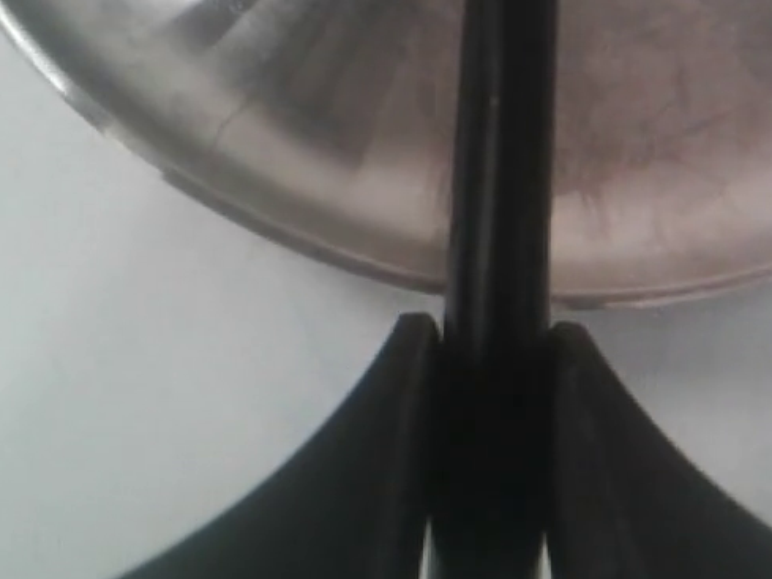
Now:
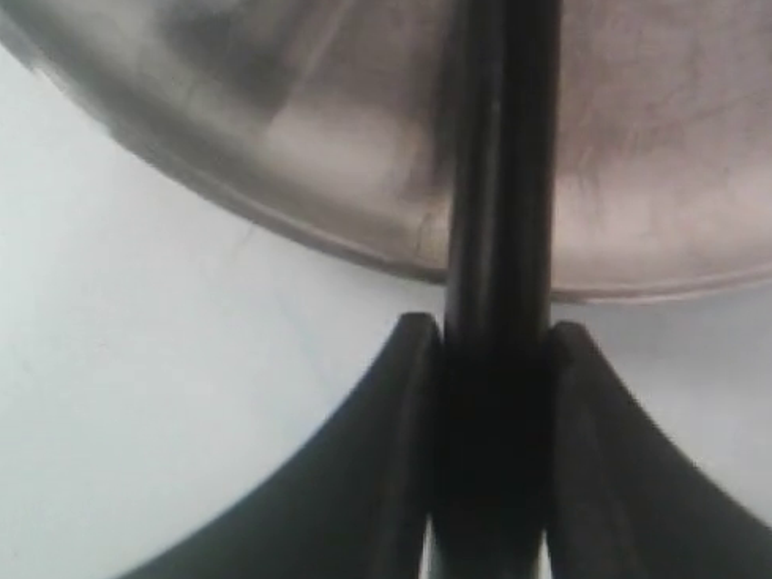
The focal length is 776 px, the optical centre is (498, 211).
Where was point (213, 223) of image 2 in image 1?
[244, 249]
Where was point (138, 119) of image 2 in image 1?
[177, 156]
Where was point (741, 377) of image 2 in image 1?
[754, 382]
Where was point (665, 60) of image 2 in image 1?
[653, 79]
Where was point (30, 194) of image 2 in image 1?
[82, 230]
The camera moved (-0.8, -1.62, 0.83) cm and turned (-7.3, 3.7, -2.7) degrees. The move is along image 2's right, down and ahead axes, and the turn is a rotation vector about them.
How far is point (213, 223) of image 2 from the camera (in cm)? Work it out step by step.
In image 1: (244, 249)
Lens distortion: small
With the camera's turn undone = (244, 249) rotated by (7.3, -3.7, 2.7) degrees = (187, 136)
Parallax in y = 136 - 223 = -87 px
Pixels from centre = 136 - 211 = -75 px
Depth = (focal length * move down - pixels from centre * move ahead) / parallax = (776 * (-1.62) - (-75) * 0.83) / (-87) = (-1257.12 - (-62.25)) / (-87) = -1194.87 / (-87) = 13.7 cm
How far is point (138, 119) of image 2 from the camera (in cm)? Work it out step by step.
In image 1: (177, 156)
Lens distortion: small
With the camera's turn undone = (177, 156) rotated by (7.3, -3.7, 2.7) degrees = (115, 35)
Parallax in y = 35 - 119 = -84 px
Pixels from centre = 35 - 211 = -176 px
Depth = (focal length * move down - pixels from centre * move ahead) / parallax = (776 * (-1.62) - (-176) * 0.83) / (-84) = (-1257.12 - (-146.08)) / (-84) = -1111.04 / (-84) = 13.2 cm
